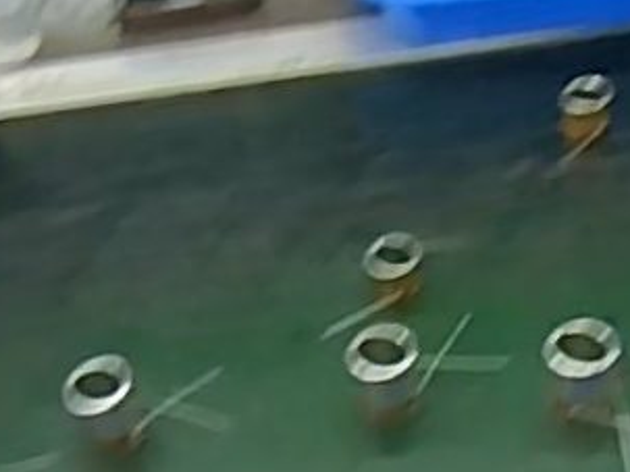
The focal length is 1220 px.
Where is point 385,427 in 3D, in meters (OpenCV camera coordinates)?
(0.025, 0.068, 0.431)

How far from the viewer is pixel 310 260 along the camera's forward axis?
508 mm

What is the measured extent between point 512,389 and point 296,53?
237 mm

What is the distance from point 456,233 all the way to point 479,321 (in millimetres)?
58

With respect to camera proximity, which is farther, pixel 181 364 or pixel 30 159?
pixel 30 159

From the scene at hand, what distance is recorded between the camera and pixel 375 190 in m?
0.535

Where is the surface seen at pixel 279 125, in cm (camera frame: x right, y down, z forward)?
(-1.6, -5.0, 56.0)

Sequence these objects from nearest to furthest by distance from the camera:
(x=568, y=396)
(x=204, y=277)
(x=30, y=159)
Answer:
(x=568, y=396) → (x=204, y=277) → (x=30, y=159)

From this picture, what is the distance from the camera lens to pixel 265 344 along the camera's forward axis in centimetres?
46.7

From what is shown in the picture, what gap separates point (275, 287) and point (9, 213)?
0.439 ft

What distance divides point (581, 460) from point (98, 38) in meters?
0.358

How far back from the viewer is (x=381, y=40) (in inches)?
23.71

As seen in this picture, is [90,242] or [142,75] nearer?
[90,242]

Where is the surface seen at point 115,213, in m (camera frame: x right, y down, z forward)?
(-0.088, -0.010, 0.541)

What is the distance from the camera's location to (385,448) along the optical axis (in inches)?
16.89

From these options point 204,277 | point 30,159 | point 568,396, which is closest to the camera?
point 568,396

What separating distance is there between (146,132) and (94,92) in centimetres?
4.7

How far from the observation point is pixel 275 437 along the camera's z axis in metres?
0.435

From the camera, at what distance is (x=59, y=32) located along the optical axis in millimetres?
647

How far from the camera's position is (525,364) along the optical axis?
1.422 ft

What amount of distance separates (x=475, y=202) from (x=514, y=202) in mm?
17

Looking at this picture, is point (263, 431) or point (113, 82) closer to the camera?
point (263, 431)

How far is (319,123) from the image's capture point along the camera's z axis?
0.563 metres
